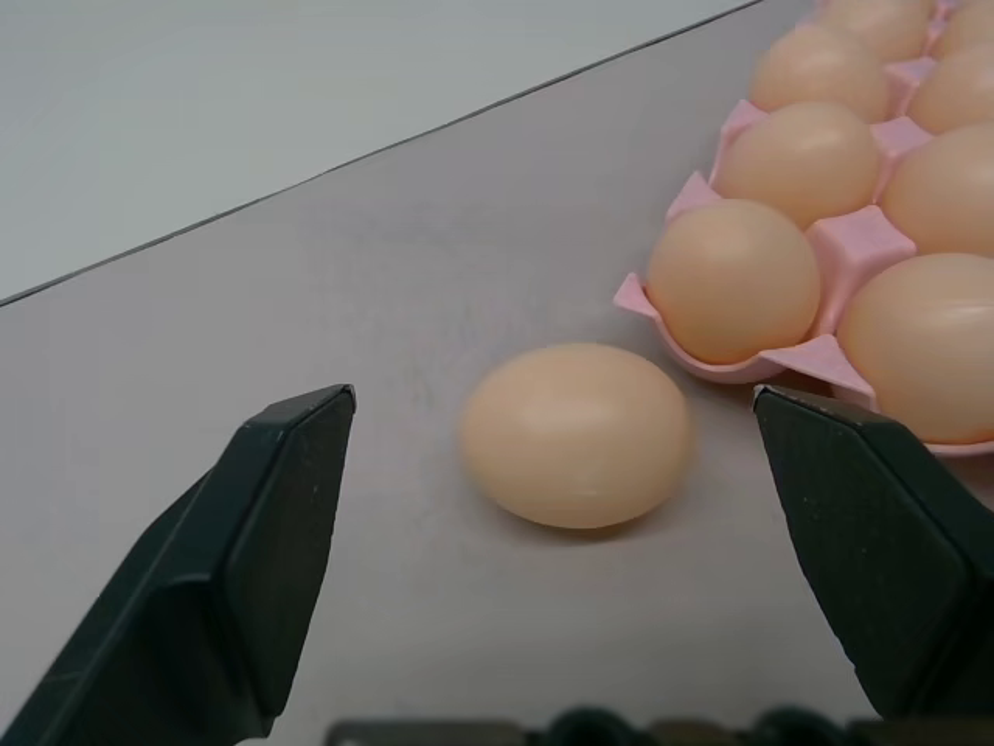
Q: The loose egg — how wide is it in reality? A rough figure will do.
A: Around 47 millimeters, I'd say.
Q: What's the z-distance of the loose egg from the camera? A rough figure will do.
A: The loose egg sits about 113 millimeters away.
